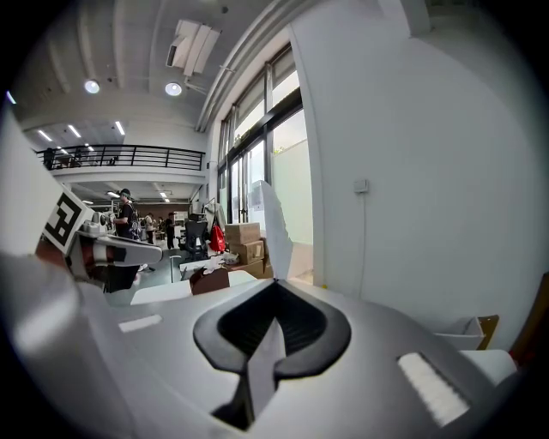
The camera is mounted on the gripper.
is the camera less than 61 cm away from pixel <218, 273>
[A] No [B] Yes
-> B
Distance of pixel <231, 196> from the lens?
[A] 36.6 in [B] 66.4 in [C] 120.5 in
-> C
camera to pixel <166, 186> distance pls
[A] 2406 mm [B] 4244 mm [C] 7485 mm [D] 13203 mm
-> B
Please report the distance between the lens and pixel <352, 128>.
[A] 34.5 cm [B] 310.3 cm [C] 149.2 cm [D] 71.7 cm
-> D
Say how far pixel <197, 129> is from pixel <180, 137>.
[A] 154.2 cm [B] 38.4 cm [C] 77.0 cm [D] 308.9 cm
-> C
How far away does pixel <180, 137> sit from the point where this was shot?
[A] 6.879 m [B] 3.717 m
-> B
